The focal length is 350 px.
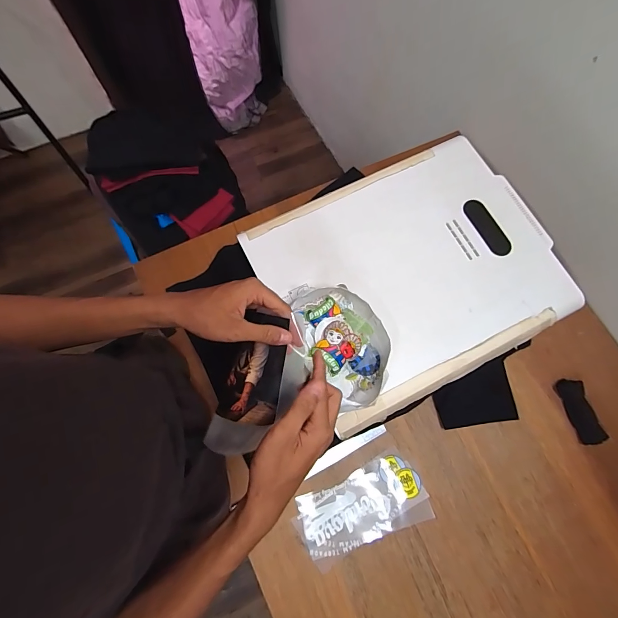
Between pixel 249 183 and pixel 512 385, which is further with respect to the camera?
pixel 249 183

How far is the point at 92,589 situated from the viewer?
10.43 inches

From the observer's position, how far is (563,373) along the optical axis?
74.7cm

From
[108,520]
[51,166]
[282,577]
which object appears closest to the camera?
[108,520]

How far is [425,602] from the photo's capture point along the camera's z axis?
0.620m

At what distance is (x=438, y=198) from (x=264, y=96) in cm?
169.3

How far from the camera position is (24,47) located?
1419mm

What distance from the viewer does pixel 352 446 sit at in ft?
2.265

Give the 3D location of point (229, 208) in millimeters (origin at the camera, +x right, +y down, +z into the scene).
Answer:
(-241, -304, 1045)

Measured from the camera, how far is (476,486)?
2.226 ft

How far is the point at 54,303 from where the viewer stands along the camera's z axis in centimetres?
36.1

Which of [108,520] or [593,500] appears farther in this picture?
[593,500]

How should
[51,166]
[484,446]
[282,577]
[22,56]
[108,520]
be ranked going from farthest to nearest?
[51,166], [22,56], [484,446], [282,577], [108,520]

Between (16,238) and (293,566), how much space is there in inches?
76.64

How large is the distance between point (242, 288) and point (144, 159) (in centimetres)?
71.1

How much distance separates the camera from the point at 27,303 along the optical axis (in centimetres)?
35.5

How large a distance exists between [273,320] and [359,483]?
46.0 cm

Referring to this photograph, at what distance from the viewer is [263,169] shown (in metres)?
1.823

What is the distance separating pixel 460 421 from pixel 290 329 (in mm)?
508

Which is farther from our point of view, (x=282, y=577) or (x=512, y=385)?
(x=512, y=385)

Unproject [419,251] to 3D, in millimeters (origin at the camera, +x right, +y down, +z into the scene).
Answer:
(202, -105, 630)

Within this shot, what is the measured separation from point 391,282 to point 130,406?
17.51 inches

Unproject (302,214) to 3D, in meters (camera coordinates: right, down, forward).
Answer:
(-0.013, -0.177, 0.650)
